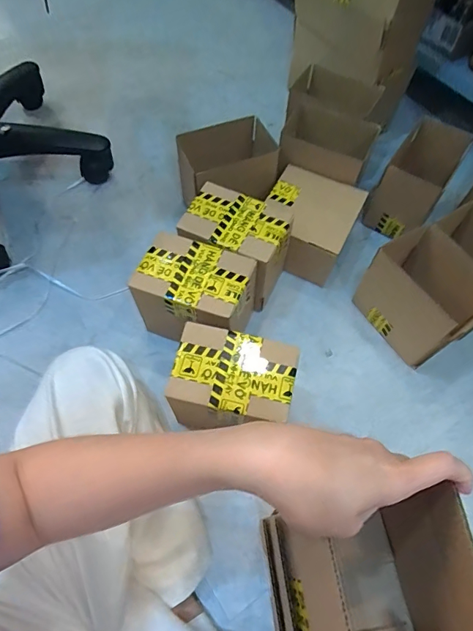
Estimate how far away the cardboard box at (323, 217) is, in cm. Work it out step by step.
Edge pixels: (328, 178), (287, 272)
True size: about 18.6 cm
Size in the image = sqrt((328 - 287)^2 + (272 - 178)^2) = 103 px
Focal length: about 410 px
Depth = focal length * true size / size in the image = 410 * 18.6 / 103 = 74.0 cm
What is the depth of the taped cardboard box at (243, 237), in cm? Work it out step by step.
Edge pixels: (276, 201), (254, 310)
True size: about 18.6 cm
Size in the image = sqrt((276 - 254)^2 + (310 - 201)^2) = 111 px
Depth = focal length * true size / size in the image = 410 * 18.6 / 111 = 68.7 cm
